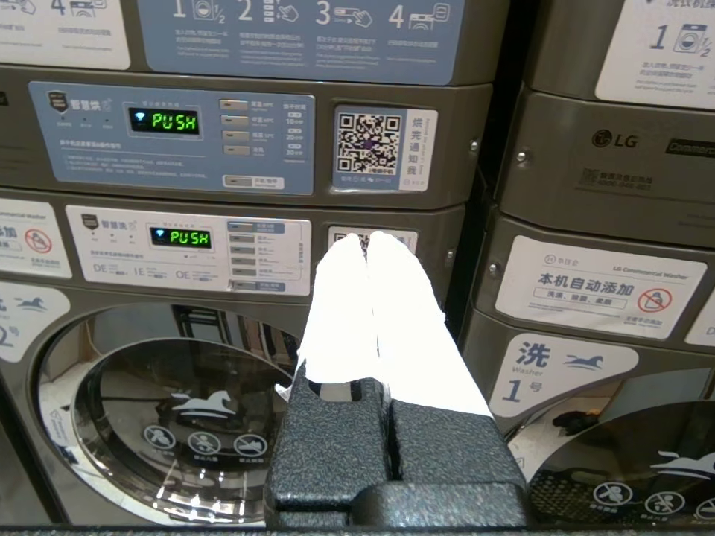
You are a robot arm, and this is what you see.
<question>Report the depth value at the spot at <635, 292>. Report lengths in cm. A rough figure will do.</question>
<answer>54 cm</answer>
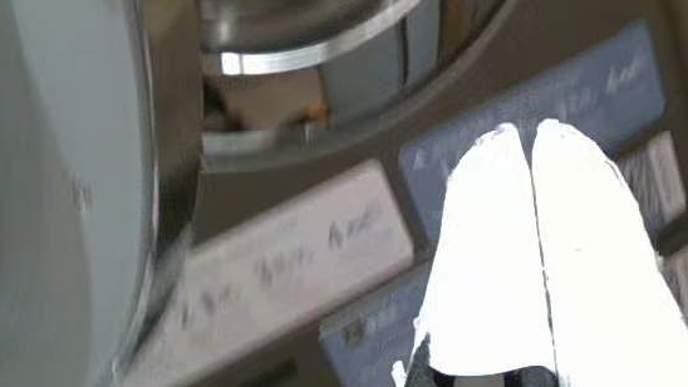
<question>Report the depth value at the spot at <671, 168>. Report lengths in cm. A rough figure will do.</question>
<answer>78 cm</answer>
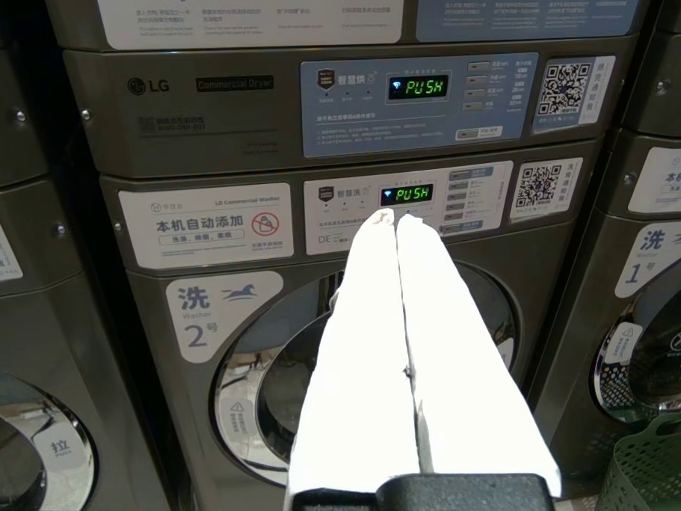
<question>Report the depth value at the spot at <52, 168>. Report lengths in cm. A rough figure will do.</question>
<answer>55 cm</answer>
